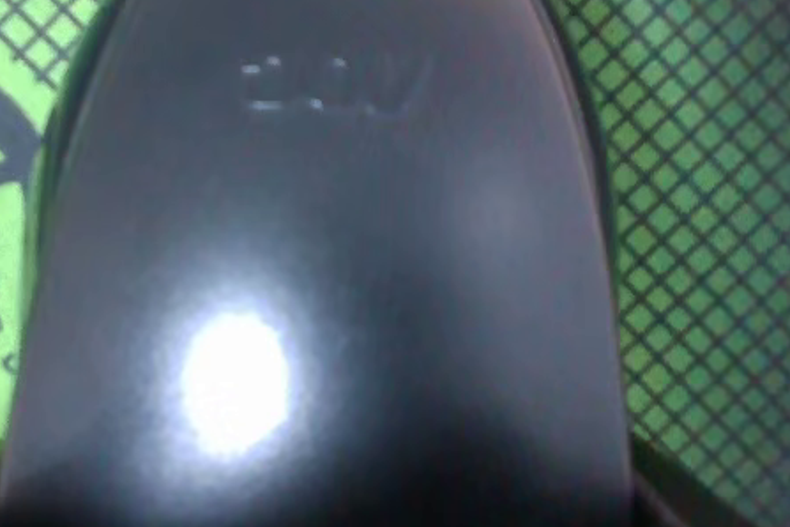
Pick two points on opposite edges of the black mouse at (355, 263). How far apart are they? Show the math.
Actual size ≈ 4.9 cm
Opposite edges: (37, 263), (610, 263)
Size in the image = 610 - 37 = 573 px
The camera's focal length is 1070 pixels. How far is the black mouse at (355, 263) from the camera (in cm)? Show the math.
Depth = focal length · actual size / size in the image = 1070 · 4.9 / 573 = 9.2 cm
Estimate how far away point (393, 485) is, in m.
0.088
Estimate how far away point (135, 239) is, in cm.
8.9
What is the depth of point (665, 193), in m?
0.136
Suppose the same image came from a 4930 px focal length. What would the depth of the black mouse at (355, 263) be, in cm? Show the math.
Depth = focal length · actual size / size in the image = 4930 · 4.9 / 573 = 42.2 cm
